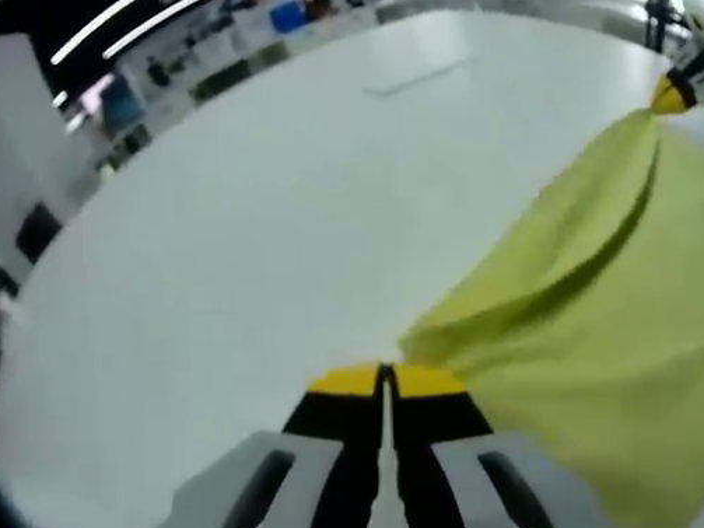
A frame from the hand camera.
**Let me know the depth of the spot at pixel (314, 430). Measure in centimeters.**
Around 7.0 cm.

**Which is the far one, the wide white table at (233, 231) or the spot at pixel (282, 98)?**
The spot at pixel (282, 98).

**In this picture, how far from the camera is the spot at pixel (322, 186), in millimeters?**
Around 258 mm.

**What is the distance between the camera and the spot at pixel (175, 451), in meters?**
Around 0.144 m.

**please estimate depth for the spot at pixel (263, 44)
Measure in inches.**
Around 66.0 in.

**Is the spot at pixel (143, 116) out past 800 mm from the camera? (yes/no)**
Yes.

